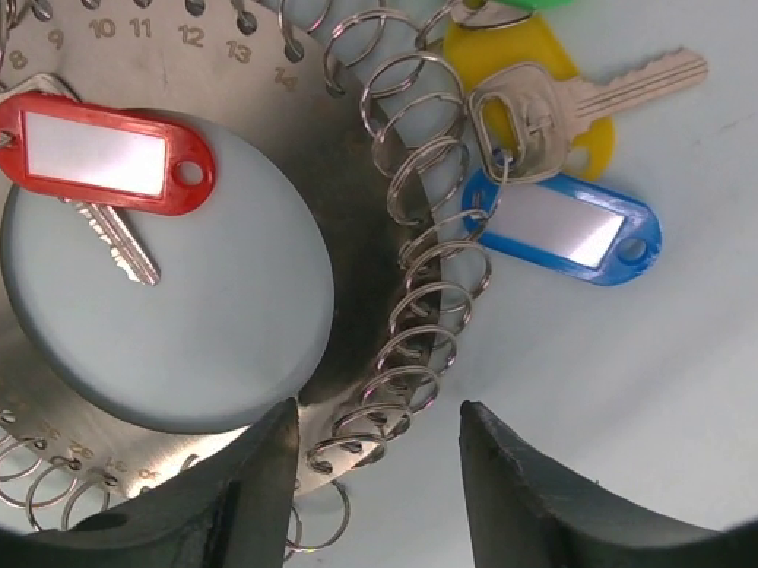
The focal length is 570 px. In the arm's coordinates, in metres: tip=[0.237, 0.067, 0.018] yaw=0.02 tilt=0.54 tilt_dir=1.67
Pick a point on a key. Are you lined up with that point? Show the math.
Key: pixel (551, 111)
Going straight down, the gripper lands at: (378, 403)
Gap right in the picture ≈ 0.041 m
Gap up in the picture ≈ 0.074 m
Picture right, in the arm's axes = (cos(yaw), sin(yaw)) = (cos(0.02), sin(0.02)) = (1.000, 0.020)
Picture up, in the arm's axes = (-sin(yaw), cos(yaw)) = (-0.020, 1.000)
Move = gap right × picture right + gap up × picture up = 0.041 × (1.000, 0.020) + 0.074 × (-0.020, 1.000) = (0.040, 0.075) m
Target = tip + move = (0.237, 0.067) + (0.040, 0.075) = (0.277, 0.142) m
Length of the move = √(0.040² + 0.075²) = 0.085 m
Lined up (within 0.02 m)? 0.085 ≥ 0.02, so no
